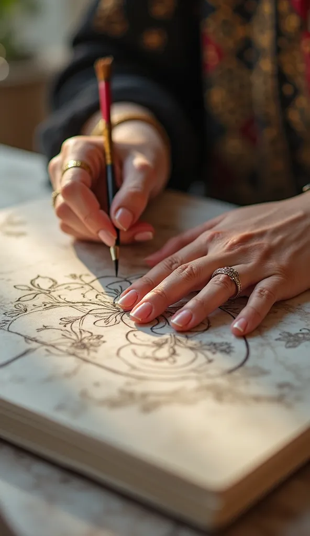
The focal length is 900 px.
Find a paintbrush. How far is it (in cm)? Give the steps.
Pixel: (107, 138)
Opposite edges: (102, 58), (117, 274)
Size in the image = sqrt((117 - 102)**2 + (274 - 58)**2) = 217 px
Real size ~ 15.3 cm
Depth = focal length * real size / size in the image = 900 * 15.3 / 217 = 63.5 cm
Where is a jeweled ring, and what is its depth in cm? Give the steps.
Pixel: (232, 277)
Opposite edges: (222, 268), (241, 292)
Size in the image = sqrt((241 - 222)**2 + (292 - 268)**2) = 31 px
Real size ~ 1.8 cm
Depth = focal length * real size / size in the image = 900 * 1.8 / 31 = 52.3 cm
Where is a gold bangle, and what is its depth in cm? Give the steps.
Pixel: (134, 118)
Opposite edges: (98, 121), (164, 129)
Size in the image = sqrt((164 - 98)**2 + (129 - 121)**2) = 66 px
Real size ~ 5.2 cm
Depth = focal length * real size / size in the image = 900 * 5.2 / 66 = 70.9 cm
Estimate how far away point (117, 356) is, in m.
0.473
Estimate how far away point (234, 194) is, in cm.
83.8
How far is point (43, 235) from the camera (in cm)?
61.6
